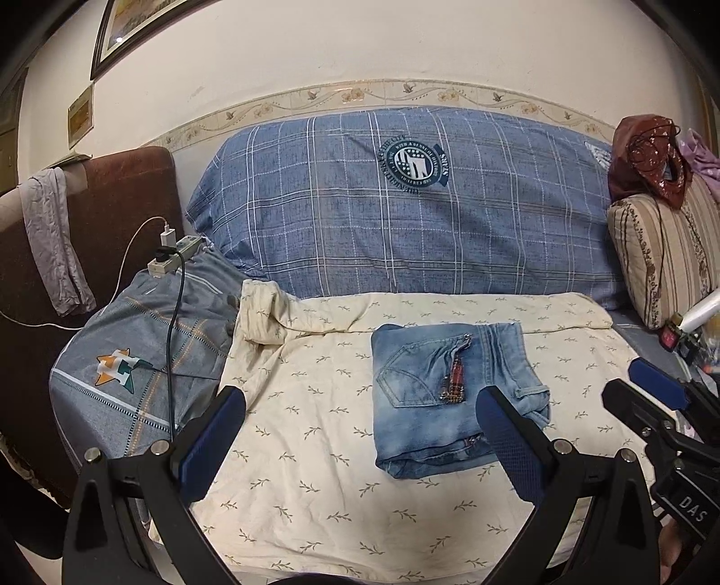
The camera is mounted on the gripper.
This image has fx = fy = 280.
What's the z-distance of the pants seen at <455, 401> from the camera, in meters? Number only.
0.289
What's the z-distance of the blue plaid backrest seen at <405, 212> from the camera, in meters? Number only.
0.562
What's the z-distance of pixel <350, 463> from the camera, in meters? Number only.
0.297
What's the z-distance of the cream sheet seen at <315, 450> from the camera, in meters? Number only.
0.314
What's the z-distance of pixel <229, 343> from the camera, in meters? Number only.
0.450
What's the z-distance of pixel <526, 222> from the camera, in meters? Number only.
0.532
